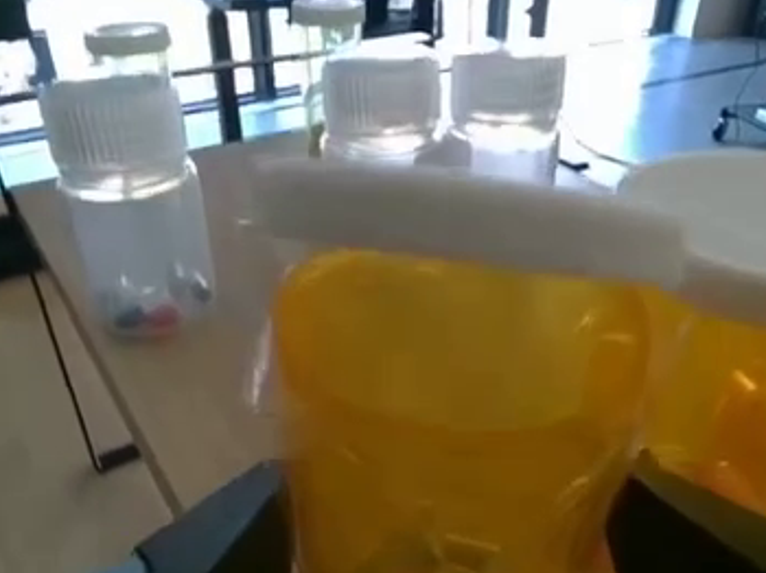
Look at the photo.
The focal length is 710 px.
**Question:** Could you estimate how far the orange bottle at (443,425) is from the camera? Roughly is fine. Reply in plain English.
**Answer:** The orange bottle at (443,425) sits about 9 centimeters away.

